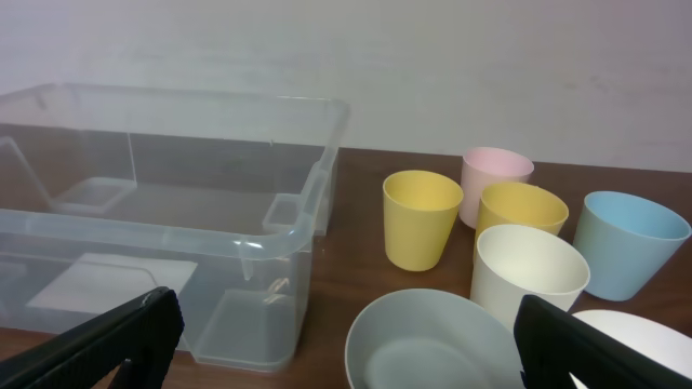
Centering the tool tip on the pink cup seen at 501,160 calls for a sideways translation of 7.4 inches right.
The light blue cup seen at 642,246 lies to the gripper's right.
Along the tool axis, the pink cup seen at 501,160 sits beyond the tool tip by 12.9 inches.
